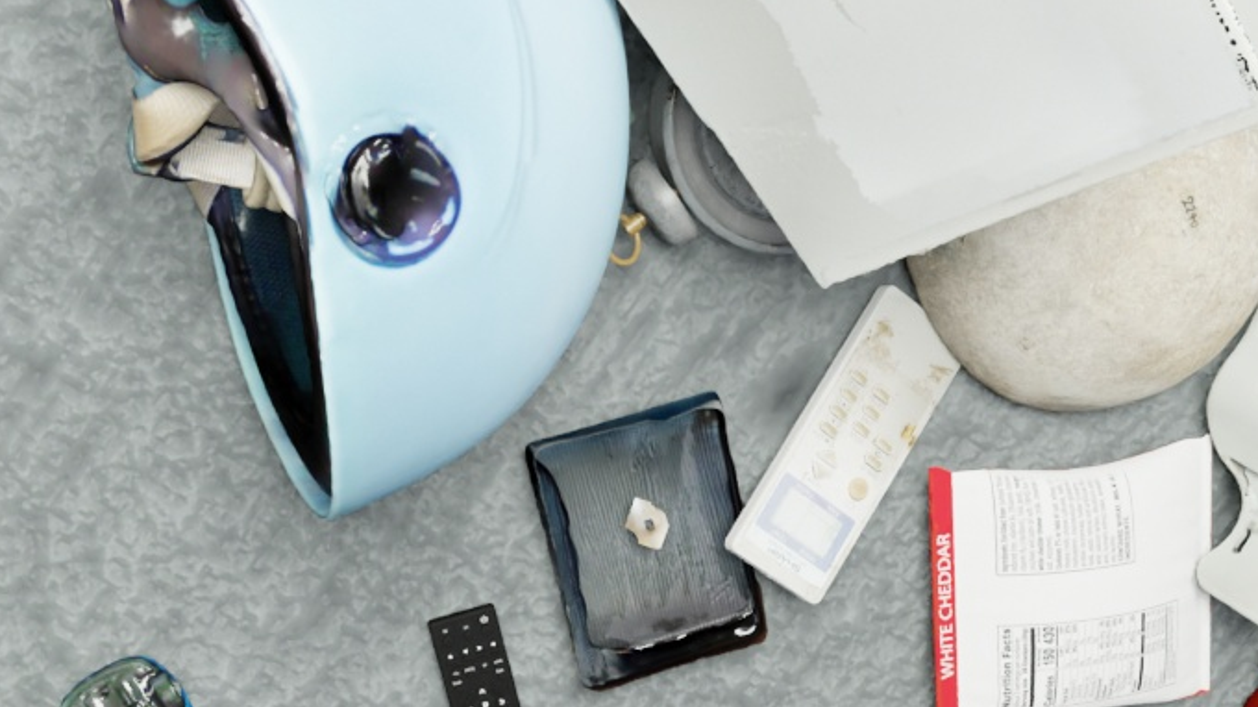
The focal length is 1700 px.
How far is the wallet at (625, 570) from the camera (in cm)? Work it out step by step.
Opposite edges: (621, 416), (683, 663)
Real span ≈ 11.1 cm
Span in the image = √((683 − 621)² + (663 − 416)²) = 255 px
Distance from the camera = focal length × real span / span in the image = 1700 × 11.1 / 255 = 74.0 cm
